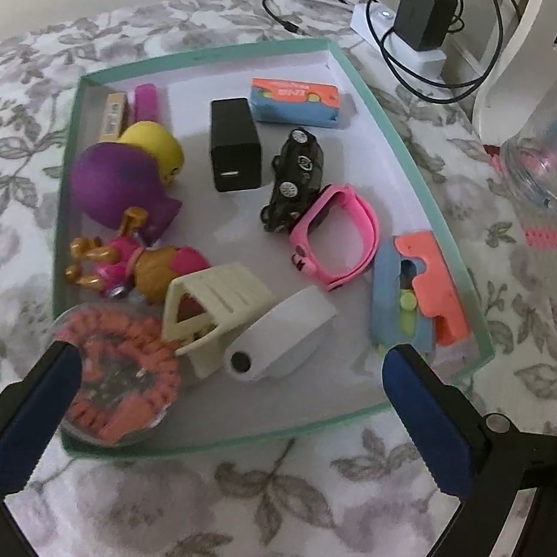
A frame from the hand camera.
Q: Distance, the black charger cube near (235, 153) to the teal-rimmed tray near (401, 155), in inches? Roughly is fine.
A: My estimate is 4in.
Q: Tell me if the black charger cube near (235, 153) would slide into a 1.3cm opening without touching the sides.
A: no
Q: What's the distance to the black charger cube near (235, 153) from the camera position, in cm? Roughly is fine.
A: 21cm from the camera.
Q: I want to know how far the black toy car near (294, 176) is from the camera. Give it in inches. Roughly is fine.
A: Somewhere near 8in.
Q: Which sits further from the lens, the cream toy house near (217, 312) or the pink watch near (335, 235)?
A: The pink watch, I'd say.
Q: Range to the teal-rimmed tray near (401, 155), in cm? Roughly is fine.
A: It's about 22cm away.
